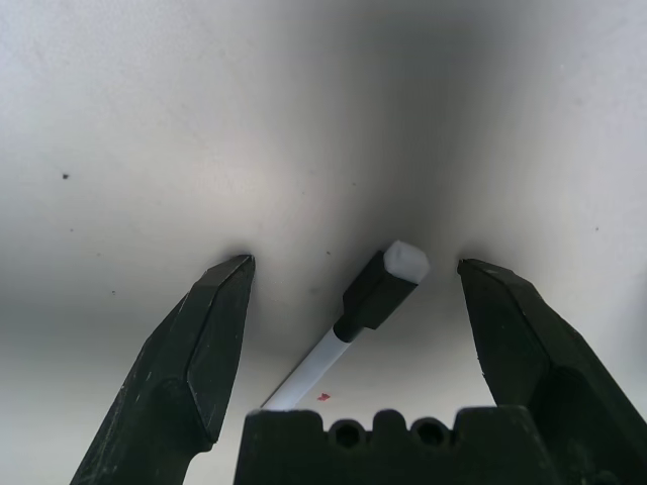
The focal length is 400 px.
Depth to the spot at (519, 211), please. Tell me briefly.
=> Roughly 111 millimeters.
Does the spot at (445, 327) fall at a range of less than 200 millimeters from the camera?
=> yes
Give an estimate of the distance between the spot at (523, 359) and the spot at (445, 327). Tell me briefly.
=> Around 52 millimeters.
